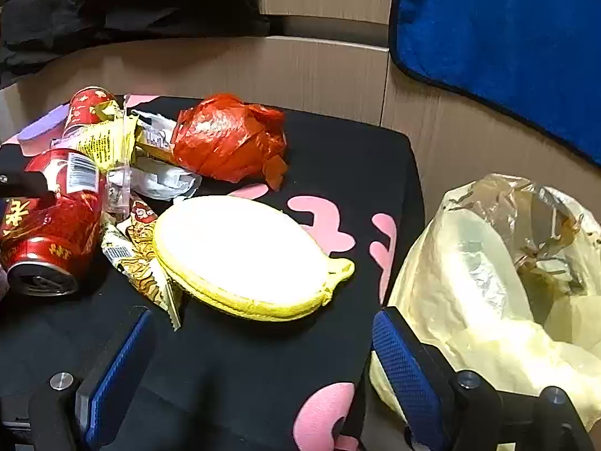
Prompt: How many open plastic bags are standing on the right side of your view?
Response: There is one open plastic bag on the right.

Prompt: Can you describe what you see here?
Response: A black cloth with pink shapes holds red cans, crumpled wrappers and a yellow-edged oval item, with an open pale yellow plastic bag to the right and gripper fingers in the foreground.

Prompt: the crumpled red wrapper at <227, 144>, width
Response: 3.8 inches

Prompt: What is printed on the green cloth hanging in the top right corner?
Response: The cloth in the top right corner is blue, not green, and no print is visible on it.

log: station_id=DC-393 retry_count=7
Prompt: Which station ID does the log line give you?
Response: The station ID is DC-393.

Prompt: Tell me if the round yellow pouch at <244, 254> would slide into a 2 inches opening without touching the sides. Write 1 for yes and 0 for no.
Response: 0

